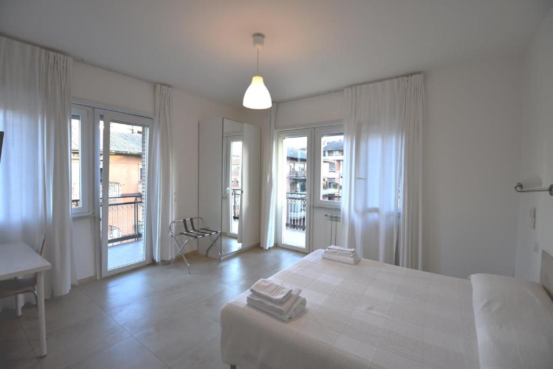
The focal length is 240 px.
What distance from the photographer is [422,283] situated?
6.52 ft

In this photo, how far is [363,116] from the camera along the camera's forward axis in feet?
11.6

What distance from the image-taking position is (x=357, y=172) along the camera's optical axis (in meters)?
3.58

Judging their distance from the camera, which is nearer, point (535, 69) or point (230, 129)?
point (535, 69)

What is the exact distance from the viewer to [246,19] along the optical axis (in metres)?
2.10

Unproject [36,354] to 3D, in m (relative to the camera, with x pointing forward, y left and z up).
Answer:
(1.91, 1.88, -1.33)

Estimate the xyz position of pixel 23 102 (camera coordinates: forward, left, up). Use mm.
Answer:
(2516, 2609, 841)

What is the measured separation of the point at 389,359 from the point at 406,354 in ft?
0.36

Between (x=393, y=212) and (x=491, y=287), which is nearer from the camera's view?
(x=491, y=287)

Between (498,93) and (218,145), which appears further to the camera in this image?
(218,145)

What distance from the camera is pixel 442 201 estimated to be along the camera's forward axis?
3057 millimetres

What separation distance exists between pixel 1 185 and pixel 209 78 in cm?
255

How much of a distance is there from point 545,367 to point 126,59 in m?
4.09

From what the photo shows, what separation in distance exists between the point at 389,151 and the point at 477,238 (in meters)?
1.44

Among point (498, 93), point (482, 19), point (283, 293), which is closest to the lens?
point (283, 293)

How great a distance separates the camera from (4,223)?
243 cm

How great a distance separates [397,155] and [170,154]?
3.28 m

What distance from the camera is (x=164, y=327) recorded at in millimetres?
2270

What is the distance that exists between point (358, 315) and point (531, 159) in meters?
2.31

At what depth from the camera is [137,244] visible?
3.70 metres

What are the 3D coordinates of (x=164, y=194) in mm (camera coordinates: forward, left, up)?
(3711, 1696, -148)

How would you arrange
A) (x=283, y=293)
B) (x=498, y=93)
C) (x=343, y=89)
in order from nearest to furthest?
(x=283, y=293)
(x=498, y=93)
(x=343, y=89)

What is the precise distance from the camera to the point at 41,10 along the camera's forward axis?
2014 millimetres
